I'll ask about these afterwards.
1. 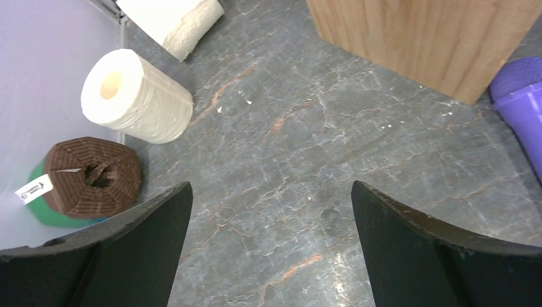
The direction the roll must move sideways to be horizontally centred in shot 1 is right.
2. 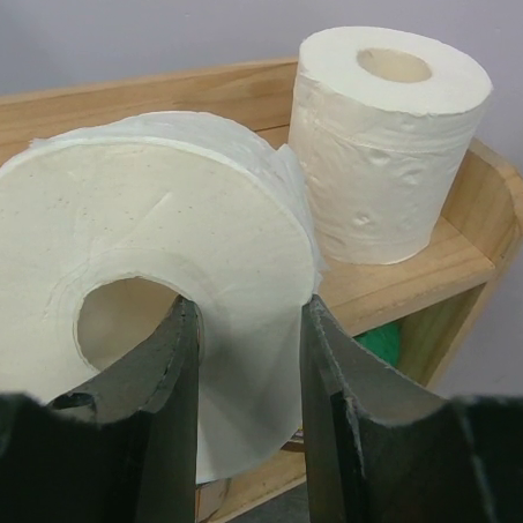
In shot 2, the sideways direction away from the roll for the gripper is left.
